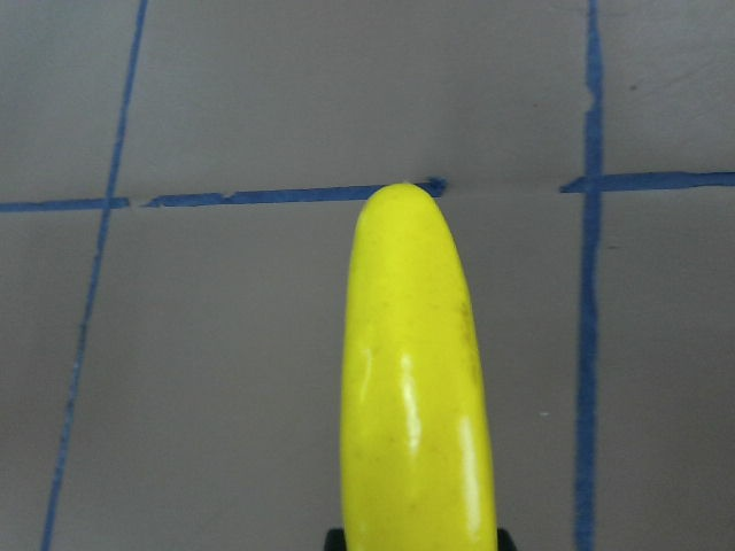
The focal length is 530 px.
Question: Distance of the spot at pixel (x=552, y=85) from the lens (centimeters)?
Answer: ~32.7cm

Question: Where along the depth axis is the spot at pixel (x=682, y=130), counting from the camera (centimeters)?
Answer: ~29.2cm

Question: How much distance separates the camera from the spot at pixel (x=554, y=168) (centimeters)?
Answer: ~31.7cm

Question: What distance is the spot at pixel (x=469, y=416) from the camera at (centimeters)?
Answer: ~13.5cm

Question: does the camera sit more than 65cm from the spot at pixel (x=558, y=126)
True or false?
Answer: false

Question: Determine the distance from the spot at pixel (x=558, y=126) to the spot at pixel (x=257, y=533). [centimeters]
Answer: ~32.3cm

